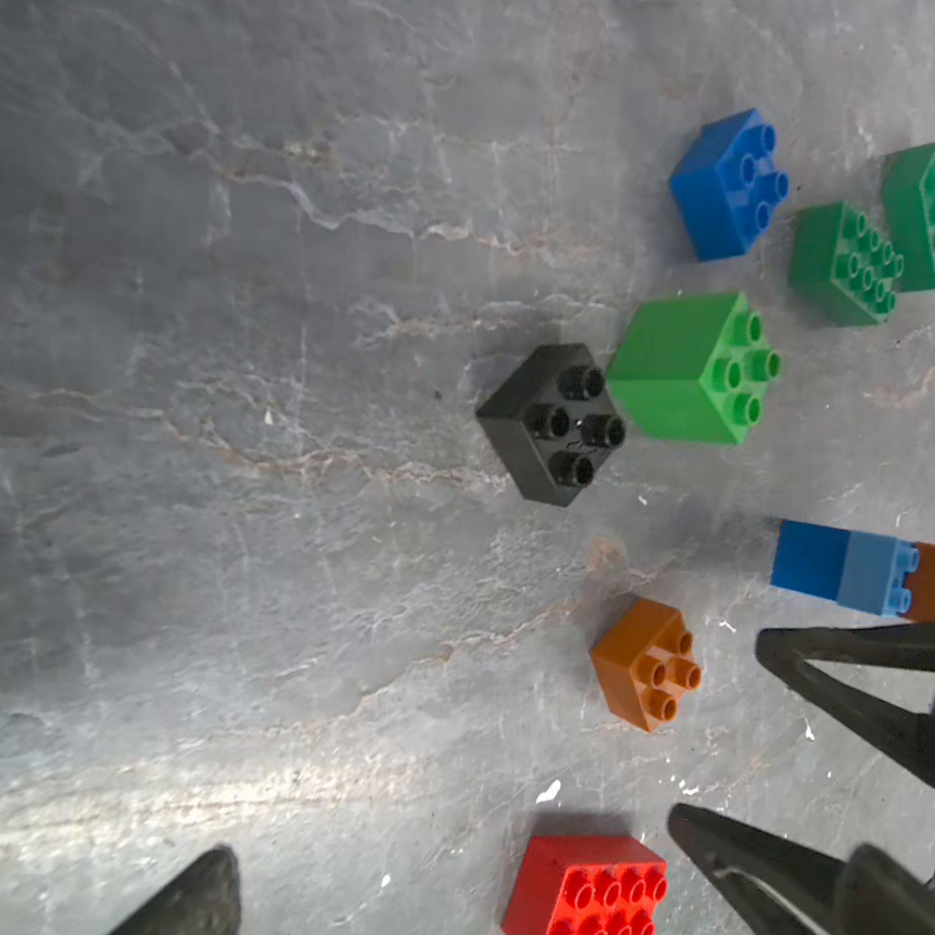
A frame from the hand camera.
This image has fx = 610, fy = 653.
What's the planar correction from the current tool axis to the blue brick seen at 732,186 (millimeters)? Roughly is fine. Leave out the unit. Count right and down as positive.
(66, -90)
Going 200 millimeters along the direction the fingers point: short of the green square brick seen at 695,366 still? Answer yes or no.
no
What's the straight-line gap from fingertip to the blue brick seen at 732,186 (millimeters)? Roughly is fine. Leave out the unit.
201
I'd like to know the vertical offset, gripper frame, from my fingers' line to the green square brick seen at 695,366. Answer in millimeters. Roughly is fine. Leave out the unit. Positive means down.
-46
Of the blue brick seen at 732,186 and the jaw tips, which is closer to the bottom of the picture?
the jaw tips
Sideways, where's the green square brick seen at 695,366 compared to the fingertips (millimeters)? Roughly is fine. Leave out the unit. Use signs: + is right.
48
